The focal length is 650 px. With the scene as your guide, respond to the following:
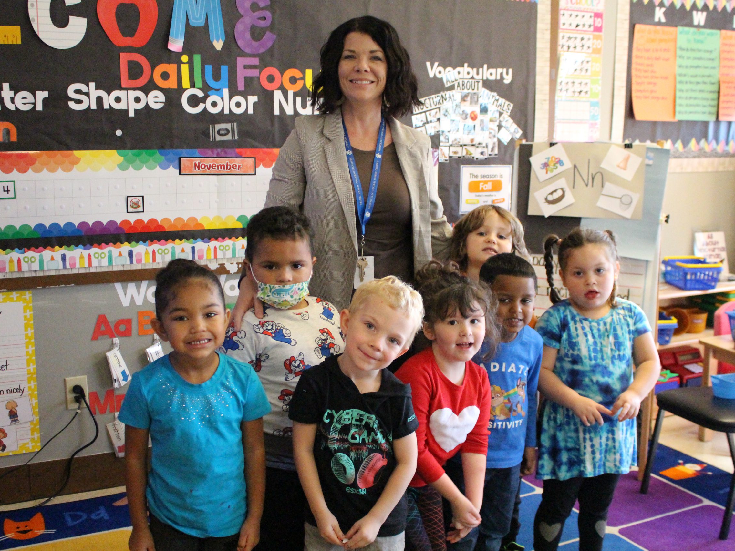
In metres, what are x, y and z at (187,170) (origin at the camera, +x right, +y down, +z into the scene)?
(-0.75, -0.44, 2.72)

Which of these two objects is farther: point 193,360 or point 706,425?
point 706,425

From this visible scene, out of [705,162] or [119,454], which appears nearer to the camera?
[119,454]

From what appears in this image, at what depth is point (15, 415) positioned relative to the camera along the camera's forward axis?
2.61 metres

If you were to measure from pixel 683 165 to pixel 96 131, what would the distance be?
3.31 metres

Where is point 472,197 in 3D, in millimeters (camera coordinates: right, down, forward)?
(535, -396, 3308)

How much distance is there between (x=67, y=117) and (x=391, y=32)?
56.2 inches

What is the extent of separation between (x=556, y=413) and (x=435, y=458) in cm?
56

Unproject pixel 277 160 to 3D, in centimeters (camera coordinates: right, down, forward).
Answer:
(-25, -32, 179)

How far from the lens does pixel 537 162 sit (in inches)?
112

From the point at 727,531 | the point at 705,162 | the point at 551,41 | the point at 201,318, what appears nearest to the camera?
the point at 201,318

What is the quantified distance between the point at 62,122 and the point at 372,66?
1409 mm

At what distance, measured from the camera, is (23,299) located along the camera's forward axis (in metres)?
2.57

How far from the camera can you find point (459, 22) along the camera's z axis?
3.12m

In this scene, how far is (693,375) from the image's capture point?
3.64m

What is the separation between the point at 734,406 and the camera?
2.59 meters

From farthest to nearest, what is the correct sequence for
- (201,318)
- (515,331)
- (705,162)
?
(705,162) → (515,331) → (201,318)

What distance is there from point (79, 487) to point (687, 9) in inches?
160

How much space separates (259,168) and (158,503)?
1.76 metres

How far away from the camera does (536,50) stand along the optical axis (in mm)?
3356

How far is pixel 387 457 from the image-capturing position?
1.36 metres

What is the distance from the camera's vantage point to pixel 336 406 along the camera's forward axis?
1.35 metres
